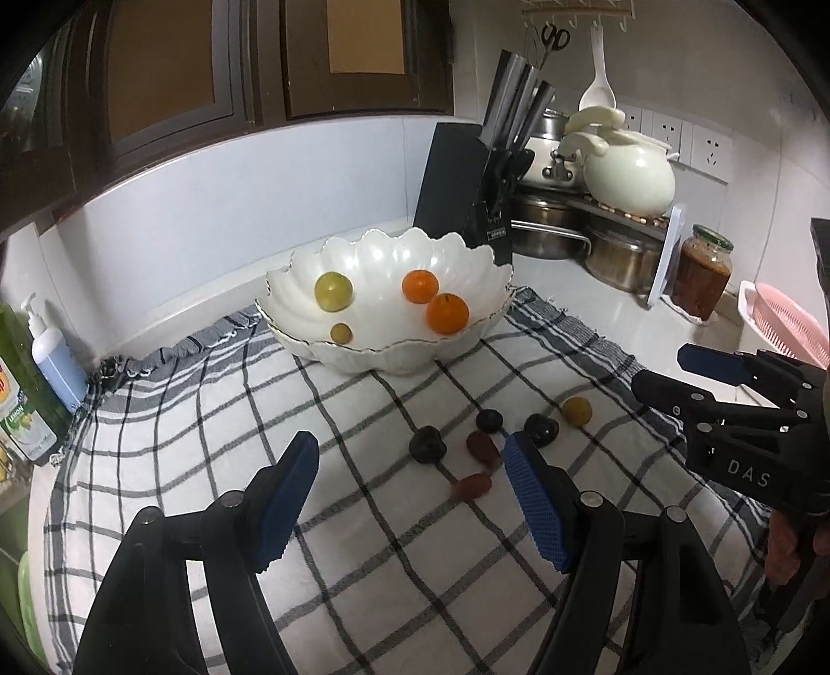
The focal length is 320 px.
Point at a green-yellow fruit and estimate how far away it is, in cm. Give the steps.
Position in the image: (332, 289)
Endpoints: (333, 271), (333, 311)
Size in pixels = 311 - 271 = 40 px
Actual size ≈ 4.9 cm
Distance from the camera = focal length * actual size / size in pixels = 320 * 4.9 / 40 = 39.2 cm
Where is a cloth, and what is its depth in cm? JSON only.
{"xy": [390, 577], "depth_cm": 16.6}
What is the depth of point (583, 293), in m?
0.433
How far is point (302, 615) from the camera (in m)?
0.142
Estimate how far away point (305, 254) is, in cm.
40.3
